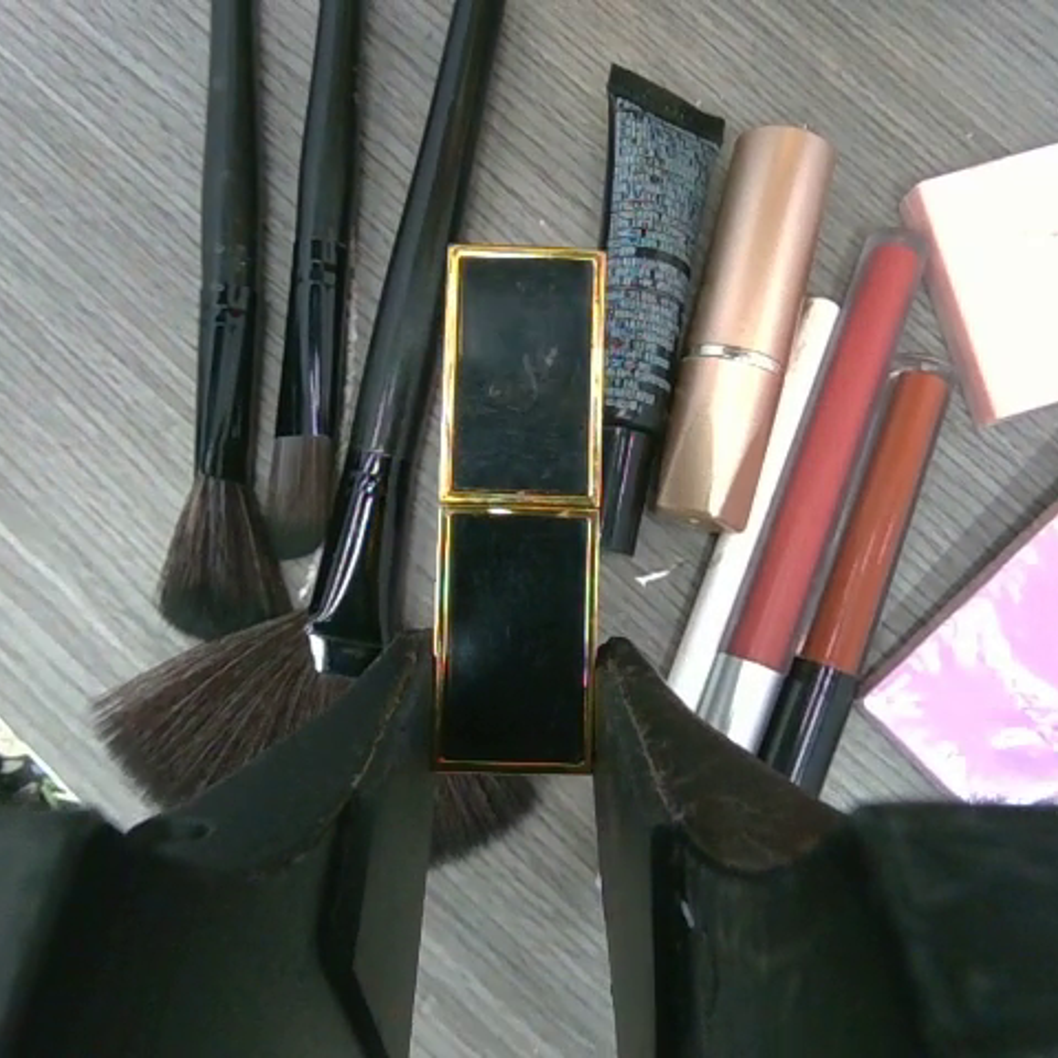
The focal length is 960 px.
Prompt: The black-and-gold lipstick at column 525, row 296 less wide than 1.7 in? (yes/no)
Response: Yes

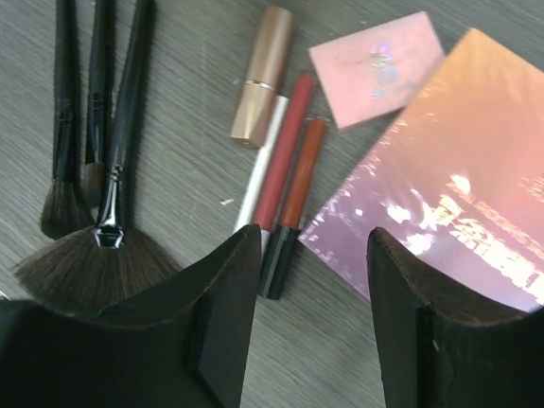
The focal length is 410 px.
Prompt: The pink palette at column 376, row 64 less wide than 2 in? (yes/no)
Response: No

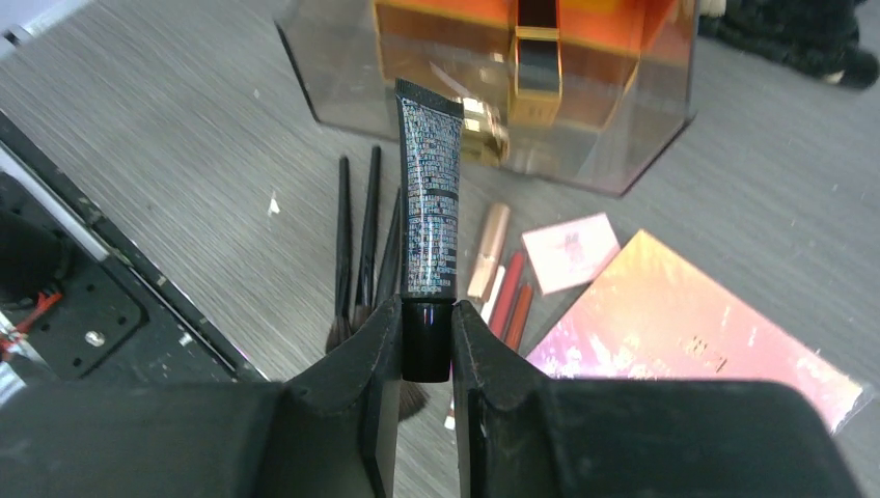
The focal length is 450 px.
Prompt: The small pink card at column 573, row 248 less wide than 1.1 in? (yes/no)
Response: No

